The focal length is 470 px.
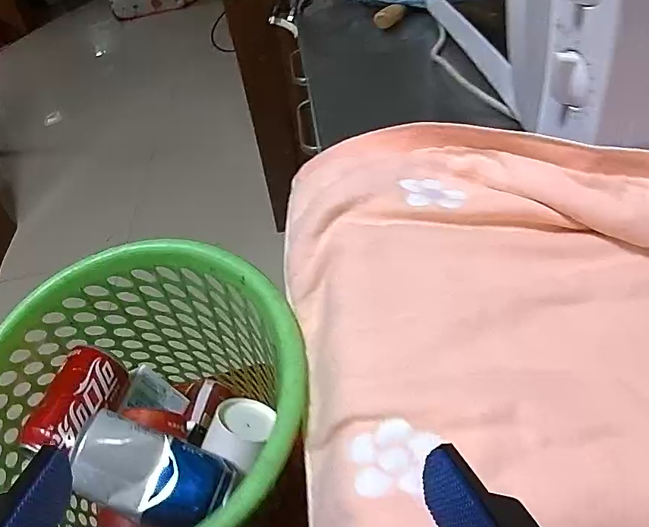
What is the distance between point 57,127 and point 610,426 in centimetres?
259.9

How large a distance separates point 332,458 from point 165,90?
2354 mm

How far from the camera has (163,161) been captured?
173.3 centimetres

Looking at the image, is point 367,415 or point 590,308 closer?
point 367,415

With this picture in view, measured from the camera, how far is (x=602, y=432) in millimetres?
202

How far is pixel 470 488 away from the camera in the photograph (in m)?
0.090

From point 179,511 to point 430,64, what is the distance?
1.611ft

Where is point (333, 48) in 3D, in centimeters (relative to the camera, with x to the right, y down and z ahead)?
(2.0, -26.7, 53.6)

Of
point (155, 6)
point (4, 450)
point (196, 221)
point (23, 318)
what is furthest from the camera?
point (155, 6)

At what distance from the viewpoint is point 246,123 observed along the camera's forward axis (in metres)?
1.859

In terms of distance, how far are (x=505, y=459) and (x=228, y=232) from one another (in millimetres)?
1295

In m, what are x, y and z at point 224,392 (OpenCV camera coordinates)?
(-0.099, 0.129, 0.446)

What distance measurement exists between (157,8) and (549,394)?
4.050m

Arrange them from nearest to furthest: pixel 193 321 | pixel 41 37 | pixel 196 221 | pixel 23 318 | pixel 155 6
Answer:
1. pixel 23 318
2. pixel 193 321
3. pixel 196 221
4. pixel 155 6
5. pixel 41 37

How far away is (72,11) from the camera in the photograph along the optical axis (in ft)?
13.586

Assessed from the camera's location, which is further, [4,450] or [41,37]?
[41,37]

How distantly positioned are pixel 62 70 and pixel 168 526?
11.312 feet

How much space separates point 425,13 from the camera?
59.3 centimetres

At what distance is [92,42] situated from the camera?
3.090 meters

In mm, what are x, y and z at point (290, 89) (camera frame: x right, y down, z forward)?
(-69, -414, 1054)

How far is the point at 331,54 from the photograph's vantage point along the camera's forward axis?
0.521 m

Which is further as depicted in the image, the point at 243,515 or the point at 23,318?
the point at 23,318

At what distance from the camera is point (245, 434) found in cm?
32.2
